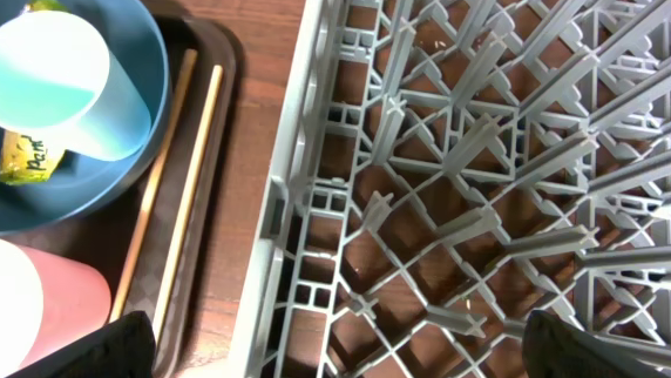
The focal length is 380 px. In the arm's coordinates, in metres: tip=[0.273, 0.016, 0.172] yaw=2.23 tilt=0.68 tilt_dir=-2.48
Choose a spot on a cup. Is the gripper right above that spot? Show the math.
Cup: at (54, 89)
Going straight down, the gripper lands at: (332, 318)
Gap right in the image: about -0.194 m
Gap up in the image: about 0.151 m
Image right, in the arm's axes = (cos(yaw), sin(yaw)) = (cos(2.23), sin(2.23)) = (-0.612, 0.790)
Image up, in the arm's axes = (-sin(yaw), cos(yaw)) = (-0.790, -0.612)
Move = gap right * image right + gap up * image up = -0.194 * (-0.612, 0.790) + 0.151 * (-0.790, -0.612) = (-0.001, -0.246) m
Goal = tip + move = (0.273, 0.016) + (-0.001, -0.246) = (0.272, -0.230) m
Distance to move = sqrt((-0.001)^2 + (-0.246)^2) = 0.246 m
Lined up (within 0.02 m)? 0.246 >= 0.02, so no
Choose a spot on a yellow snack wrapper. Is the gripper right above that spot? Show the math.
Yellow snack wrapper: at (31, 159)
Going straight down, the gripper lands at: (332, 318)
Gap right in the image: about -0.224 m
Gap up in the image: about 0.112 m
Image right, in the arm's axes = (cos(yaw), sin(yaw)) = (cos(2.23), sin(2.23)) = (-0.612, 0.790)
Image up, in the arm's axes = (-sin(yaw), cos(yaw)) = (-0.790, -0.612)
Move = gap right * image right + gap up * image up = -0.224 * (-0.612, 0.790) + 0.112 * (-0.790, -0.612) = (0.049, -0.246) m
Goal = tip + move = (0.273, 0.016) + (0.049, -0.246) = (0.322, -0.230) m
Distance to move = sqrt(0.049^2 + (-0.246)^2) = 0.251 m
Lined up (within 0.02 m)? 0.251 >= 0.02, so no
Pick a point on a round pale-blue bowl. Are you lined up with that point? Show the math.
Round pale-blue bowl: at (1, 209)
Going straight down, the gripper lands at: (332, 318)
Gap right in the image: about -0.238 m
Gap up in the image: about 0.073 m
Image right, in the arm's axes = (cos(yaw), sin(yaw)) = (cos(2.23), sin(2.23)) = (-0.612, 0.790)
Image up, in the arm's axes = (-sin(yaw), cos(yaw)) = (-0.790, -0.612)
Move = gap right * image right + gap up * image up = -0.238 * (-0.612, 0.790) + 0.073 * (-0.790, -0.612) = (0.088, -0.233) m
Goal = tip + move = (0.273, 0.016) + (0.088, -0.233) = (0.361, -0.217) m
Distance to move = sqrt(0.088^2 + (-0.233)^2) = 0.249 m
Lined up (within 0.02 m)? 0.249 >= 0.02, so no
